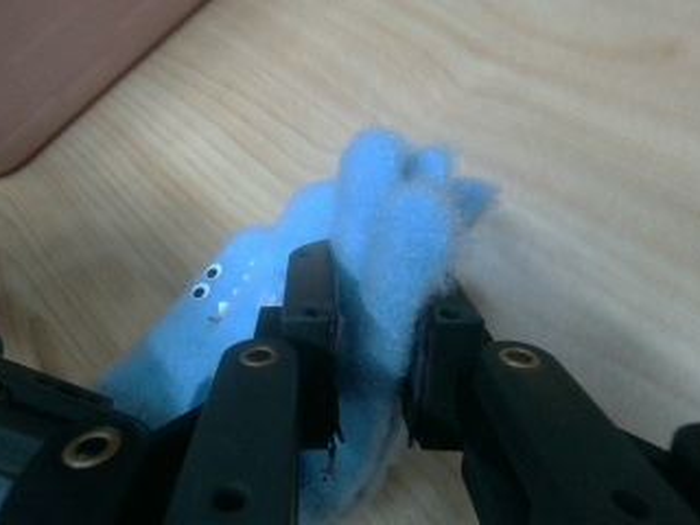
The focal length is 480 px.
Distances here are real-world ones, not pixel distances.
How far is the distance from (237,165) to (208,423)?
0.149m

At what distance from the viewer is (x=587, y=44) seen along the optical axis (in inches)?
6.78

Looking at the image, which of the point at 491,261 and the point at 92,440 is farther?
the point at 491,261

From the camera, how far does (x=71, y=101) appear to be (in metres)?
0.223

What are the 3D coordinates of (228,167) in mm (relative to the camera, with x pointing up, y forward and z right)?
(39, 190, -50)

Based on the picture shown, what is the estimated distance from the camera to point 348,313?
0.292ft

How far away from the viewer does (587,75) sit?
0.167 meters

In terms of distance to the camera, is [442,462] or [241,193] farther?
[241,193]

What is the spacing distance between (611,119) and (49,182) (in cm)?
23.4

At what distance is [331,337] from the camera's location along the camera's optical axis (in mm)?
75

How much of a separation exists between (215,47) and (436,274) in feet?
0.642

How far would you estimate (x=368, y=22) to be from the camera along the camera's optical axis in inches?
8.11

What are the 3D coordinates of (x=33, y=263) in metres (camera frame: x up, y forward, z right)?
(0.000, 0.196, -0.137)

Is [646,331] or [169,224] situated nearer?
[646,331]

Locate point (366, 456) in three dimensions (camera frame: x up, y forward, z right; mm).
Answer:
(-35, 87, 3)

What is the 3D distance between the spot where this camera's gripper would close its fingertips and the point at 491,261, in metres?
0.054

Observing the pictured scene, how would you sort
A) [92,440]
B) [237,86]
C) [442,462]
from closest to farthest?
1. [92,440]
2. [442,462]
3. [237,86]

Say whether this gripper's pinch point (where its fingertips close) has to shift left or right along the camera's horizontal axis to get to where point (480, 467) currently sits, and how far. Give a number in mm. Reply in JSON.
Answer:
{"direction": "right", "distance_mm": 18}

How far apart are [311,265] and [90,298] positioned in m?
0.130

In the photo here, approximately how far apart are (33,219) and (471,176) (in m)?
0.192

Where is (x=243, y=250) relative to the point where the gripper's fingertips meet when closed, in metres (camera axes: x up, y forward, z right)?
(0.009, 0.004, -0.027)

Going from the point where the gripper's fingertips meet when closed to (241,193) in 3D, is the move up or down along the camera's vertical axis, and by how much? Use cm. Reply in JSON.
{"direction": "up", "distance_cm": 3.3}

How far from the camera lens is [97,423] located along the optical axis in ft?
0.191

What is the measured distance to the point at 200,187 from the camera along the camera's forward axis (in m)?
0.189

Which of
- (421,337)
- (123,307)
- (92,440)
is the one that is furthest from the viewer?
(123,307)

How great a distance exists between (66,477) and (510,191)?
14.1cm

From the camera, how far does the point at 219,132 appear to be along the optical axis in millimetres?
200
